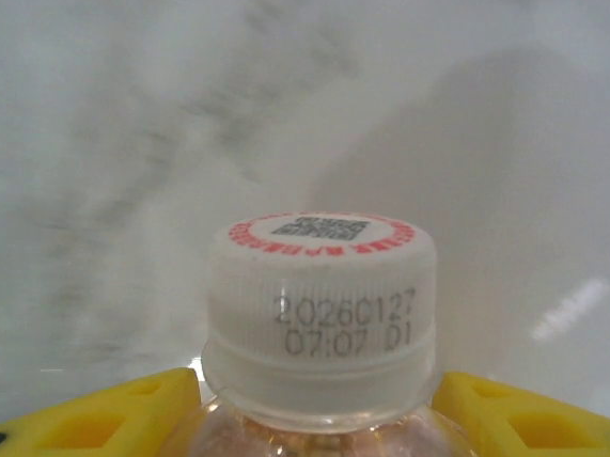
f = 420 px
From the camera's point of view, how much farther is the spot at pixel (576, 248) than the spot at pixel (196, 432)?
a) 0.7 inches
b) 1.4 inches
b
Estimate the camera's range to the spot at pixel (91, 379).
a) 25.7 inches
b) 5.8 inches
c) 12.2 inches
b
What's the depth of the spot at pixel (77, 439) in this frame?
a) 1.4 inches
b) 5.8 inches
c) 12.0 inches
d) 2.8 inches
d
